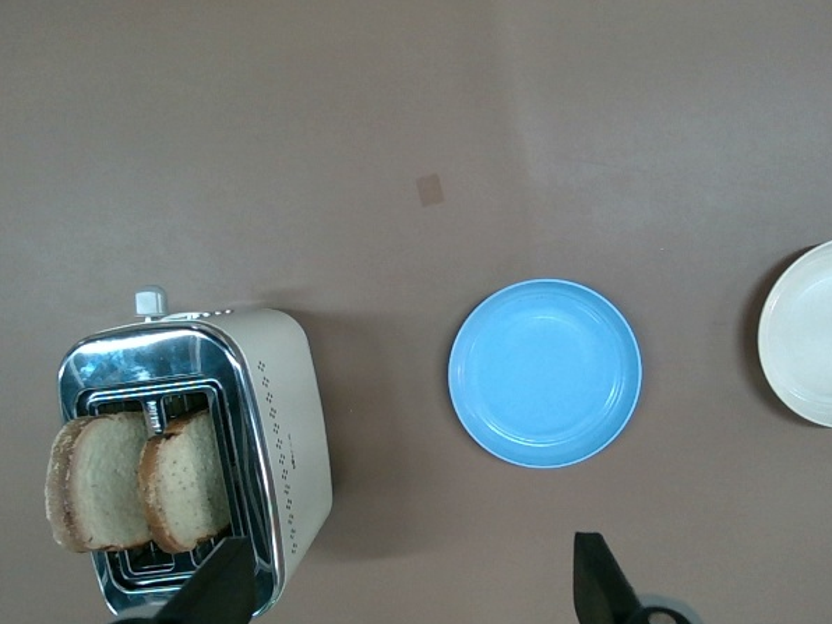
the blue plate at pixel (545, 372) distance along gripper axis: 41.1 cm
